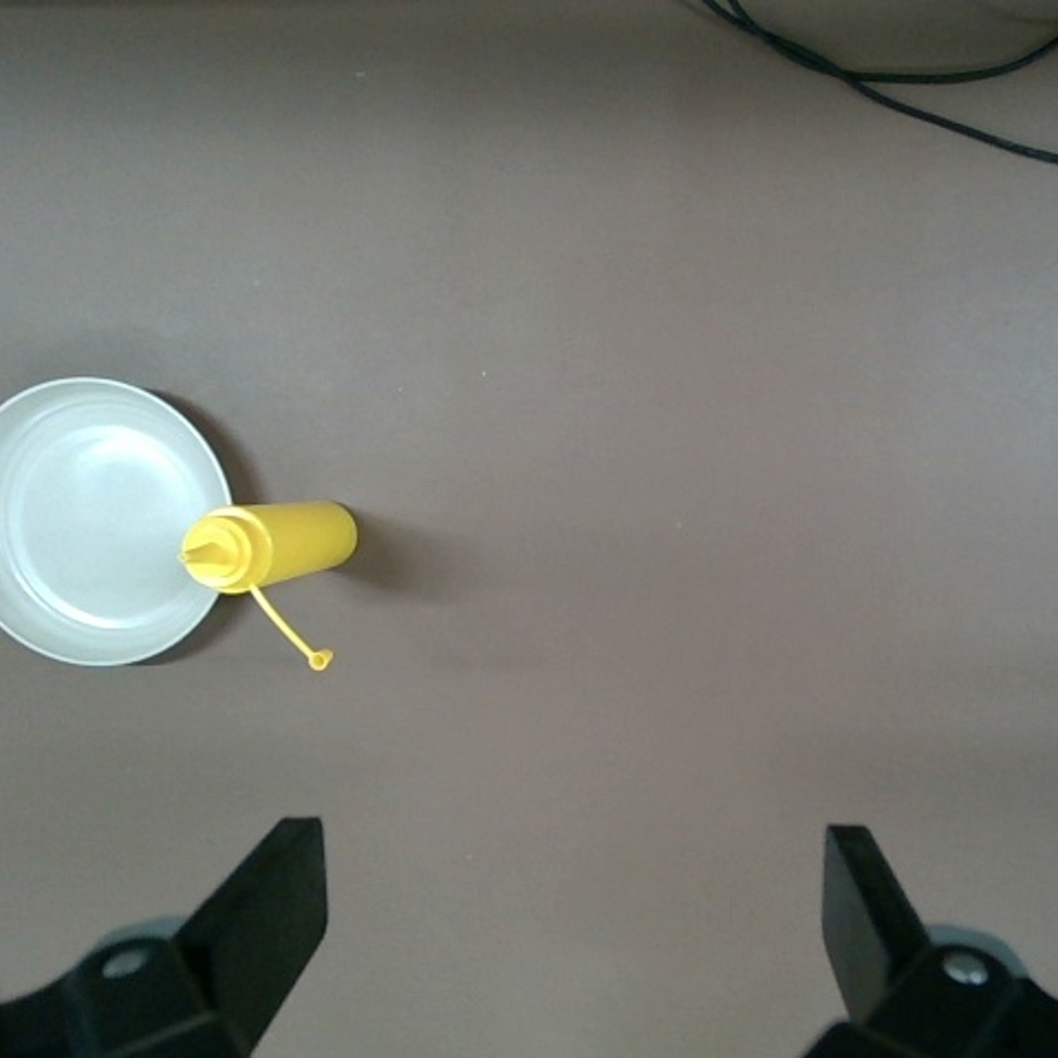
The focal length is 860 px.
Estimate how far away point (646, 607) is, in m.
0.595
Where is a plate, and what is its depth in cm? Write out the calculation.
Pixel: (82, 486)
Edge pixels: (67, 660), (106, 381)
Span in the image = sqrt((106 - 67)^2 + (660 - 381)^2) = 282 px
Actual span: about 19.7 cm
Depth = focal length * actual span / span in the image = 860 * 19.7 / 282 = 60.1 cm
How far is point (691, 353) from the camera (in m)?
0.581
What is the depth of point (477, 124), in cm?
57.5
